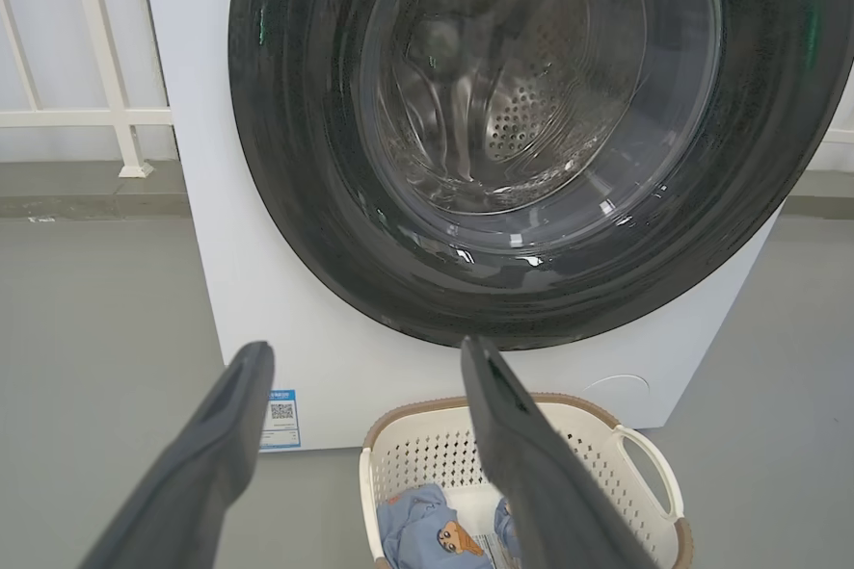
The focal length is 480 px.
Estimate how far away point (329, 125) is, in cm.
37.7
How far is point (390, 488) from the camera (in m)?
0.537
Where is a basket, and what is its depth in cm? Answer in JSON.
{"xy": [418, 450], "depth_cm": 53.6}
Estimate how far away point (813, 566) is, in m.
0.501
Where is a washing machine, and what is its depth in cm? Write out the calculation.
Location: (500, 117)
Edge pixels: (188, 191), (787, 191)
Size in the image = 787 - 188 = 599 px
Physical size ~ 50.6 cm
Depth = focal length * physical size / size in the image = 480 * 50.6 / 599 = 40.5 cm
